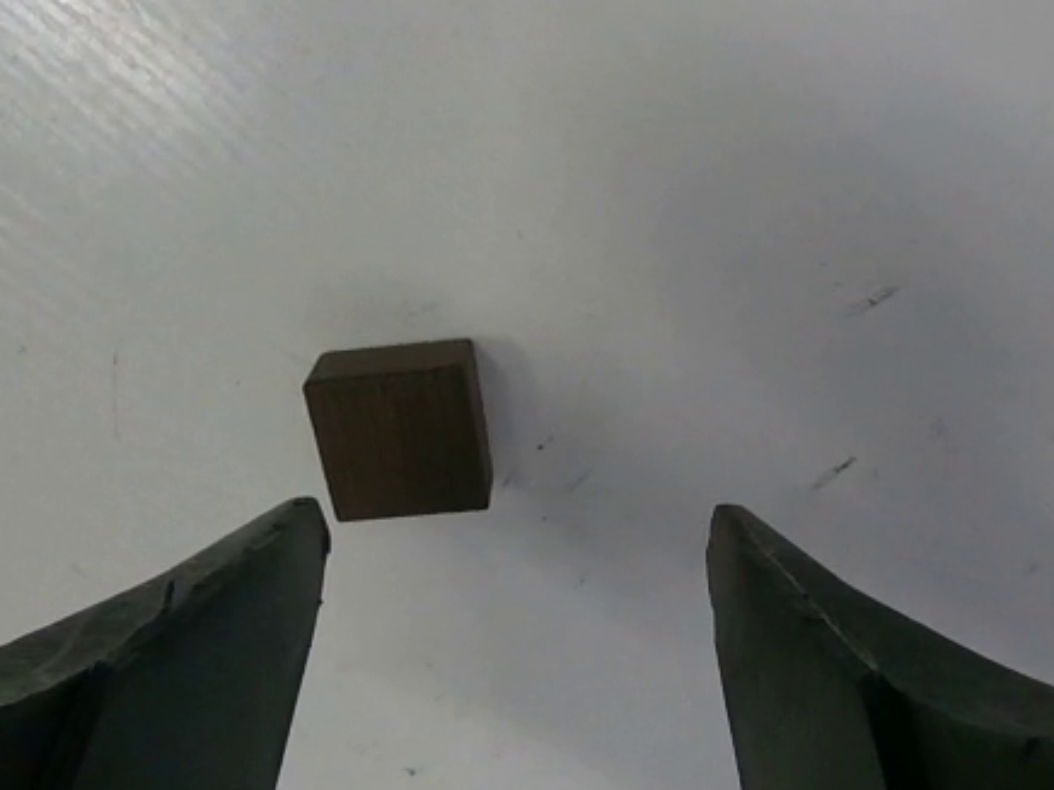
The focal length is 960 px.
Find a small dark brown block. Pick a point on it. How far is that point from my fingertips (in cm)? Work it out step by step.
Where the fingertips would meet: at (512, 521), depth ≈ 14.9 cm
Small dark brown block: at (400, 431), depth ≈ 17.0 cm
Forward = object depth − fingertip depth = 17.0 − 14.9 = 2.1 cm
Right of the fingertips ≈ -2.1 cm
Down from the fingertips ≈ -1.3 cm
Straight-line distance = √(forward² + right² + down²) = √(2.1² + (-2.1)² + (-1.3)²) = 3.2 cm
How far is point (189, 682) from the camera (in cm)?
9.7
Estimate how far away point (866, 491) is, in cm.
19.2
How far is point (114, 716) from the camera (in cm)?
8.1
